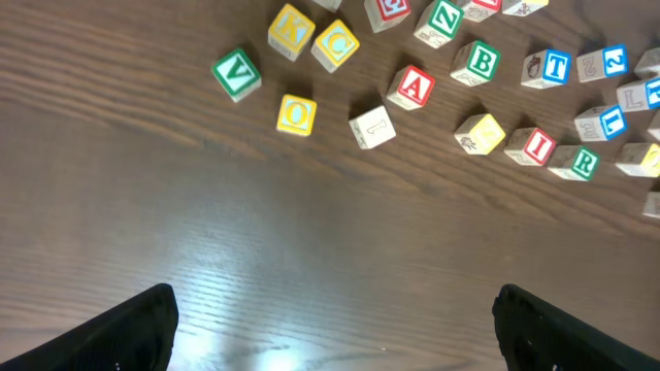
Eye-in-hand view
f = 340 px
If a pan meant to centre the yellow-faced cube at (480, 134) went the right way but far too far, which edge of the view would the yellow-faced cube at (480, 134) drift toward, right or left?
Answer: left
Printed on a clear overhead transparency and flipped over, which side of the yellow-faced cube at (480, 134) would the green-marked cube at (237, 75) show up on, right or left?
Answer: right
